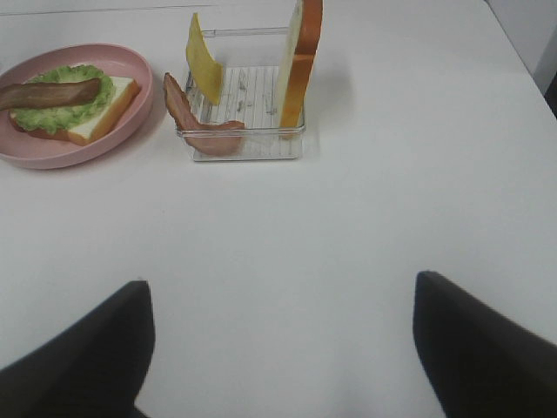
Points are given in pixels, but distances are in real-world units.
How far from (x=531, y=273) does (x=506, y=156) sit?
0.138m

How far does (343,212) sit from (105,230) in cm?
23.2

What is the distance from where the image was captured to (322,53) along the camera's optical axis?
59.3cm

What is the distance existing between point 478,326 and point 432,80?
50.7 centimetres

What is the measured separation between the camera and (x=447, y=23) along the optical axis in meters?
0.621

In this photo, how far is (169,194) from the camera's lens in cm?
45.1

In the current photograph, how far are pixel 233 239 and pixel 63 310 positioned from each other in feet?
0.513

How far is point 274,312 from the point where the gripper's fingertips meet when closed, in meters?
0.252

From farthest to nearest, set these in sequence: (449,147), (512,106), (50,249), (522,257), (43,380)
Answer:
(512,106) > (449,147) > (50,249) > (522,257) > (43,380)

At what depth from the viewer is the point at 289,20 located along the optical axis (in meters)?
0.646

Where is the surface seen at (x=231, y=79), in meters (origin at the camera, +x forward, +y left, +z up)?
(0.567, 0.061, 0.147)

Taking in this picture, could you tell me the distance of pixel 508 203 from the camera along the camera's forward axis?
1.376 feet

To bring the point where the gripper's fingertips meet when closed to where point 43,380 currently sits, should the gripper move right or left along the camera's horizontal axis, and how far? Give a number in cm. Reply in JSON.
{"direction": "left", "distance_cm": 3.9}

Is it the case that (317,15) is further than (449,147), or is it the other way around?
(449,147)

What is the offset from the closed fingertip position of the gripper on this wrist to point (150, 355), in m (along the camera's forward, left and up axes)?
(-0.004, 0.034, -0.012)

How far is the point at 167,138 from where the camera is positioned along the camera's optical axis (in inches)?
19.88

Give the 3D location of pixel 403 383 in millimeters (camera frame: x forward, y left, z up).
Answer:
(322, -91, -140)

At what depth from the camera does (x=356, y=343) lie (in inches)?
13.48

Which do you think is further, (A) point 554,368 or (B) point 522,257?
(B) point 522,257

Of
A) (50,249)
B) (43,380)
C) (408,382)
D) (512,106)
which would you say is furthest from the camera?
(512,106)

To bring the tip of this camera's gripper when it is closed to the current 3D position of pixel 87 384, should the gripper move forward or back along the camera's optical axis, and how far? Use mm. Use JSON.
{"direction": "back", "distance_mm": 39}

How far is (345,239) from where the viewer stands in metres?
0.404

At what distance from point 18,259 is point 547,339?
1.501 feet

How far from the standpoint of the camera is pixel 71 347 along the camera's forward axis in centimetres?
8.2

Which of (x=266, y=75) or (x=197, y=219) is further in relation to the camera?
(x=266, y=75)

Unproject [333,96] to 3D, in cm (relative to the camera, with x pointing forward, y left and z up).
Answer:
(53.6, -6.8, 11.9)

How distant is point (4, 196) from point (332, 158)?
349mm
